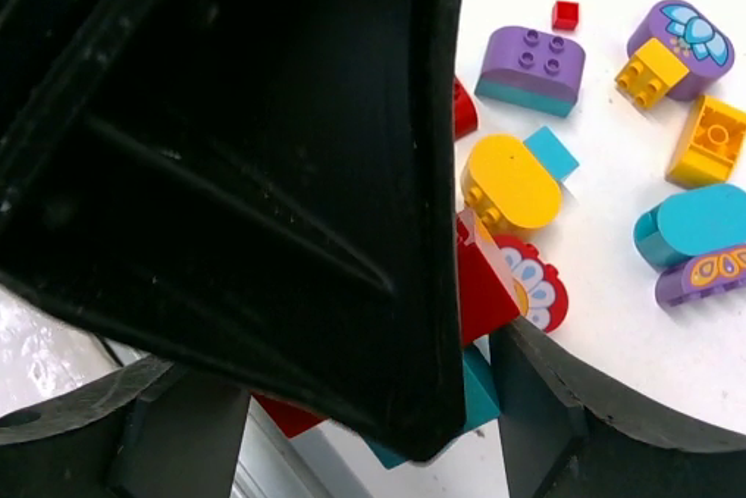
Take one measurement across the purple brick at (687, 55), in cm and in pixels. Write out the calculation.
Actual size ≈ 5.9 cm
Edges: (648, 16), (713, 82)
Size in pixels = √((713 − 648)² + (82 − 16)²) = 93 px
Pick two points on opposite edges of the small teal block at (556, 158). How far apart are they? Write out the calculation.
Actual size ≈ 3.1 cm
Edges: (535, 133), (569, 174)
Size in pixels = √((569 − 535)² + (174 − 133)²) = 53 px
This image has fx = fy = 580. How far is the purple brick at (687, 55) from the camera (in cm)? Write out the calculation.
Distance from the camera = focal length × actual size ÷ size in pixels = 580 × 5.9 ÷ 93 = 36.8 cm
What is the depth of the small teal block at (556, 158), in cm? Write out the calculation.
Distance from the camera = focal length × actual size ÷ size in pixels = 580 × 3.1 ÷ 53 = 33.9 cm
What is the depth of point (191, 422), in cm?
10.0
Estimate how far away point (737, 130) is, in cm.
36.4
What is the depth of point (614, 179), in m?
0.37
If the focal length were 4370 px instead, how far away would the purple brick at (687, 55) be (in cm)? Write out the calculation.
Distance from the camera = focal length × actual size ÷ size in pixels = 4370 × 5.9 ÷ 93 = 277.2 cm
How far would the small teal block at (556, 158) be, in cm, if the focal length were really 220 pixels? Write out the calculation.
Distance from the camera = focal length × actual size ÷ size in pixels = 220 × 3.1 ÷ 53 = 12.9 cm
